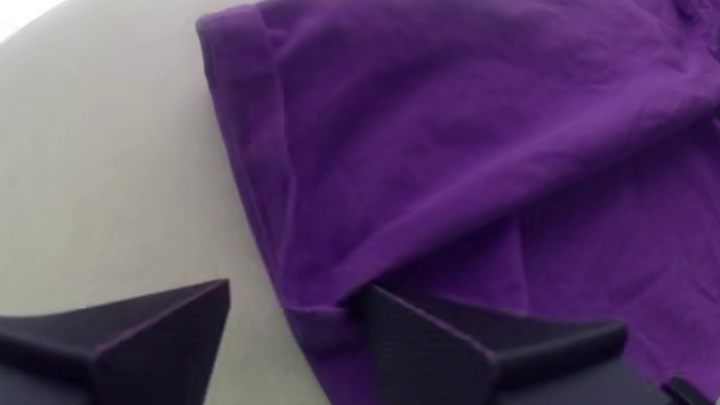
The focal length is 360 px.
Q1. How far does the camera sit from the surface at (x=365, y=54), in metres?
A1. 0.132 m

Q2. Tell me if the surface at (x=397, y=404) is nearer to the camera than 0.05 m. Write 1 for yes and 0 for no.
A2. 0

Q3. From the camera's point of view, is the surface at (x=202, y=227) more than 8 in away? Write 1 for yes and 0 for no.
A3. 0

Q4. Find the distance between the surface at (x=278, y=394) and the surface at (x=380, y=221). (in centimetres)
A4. 7.1 cm

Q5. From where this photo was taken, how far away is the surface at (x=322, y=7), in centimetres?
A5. 13.1 cm

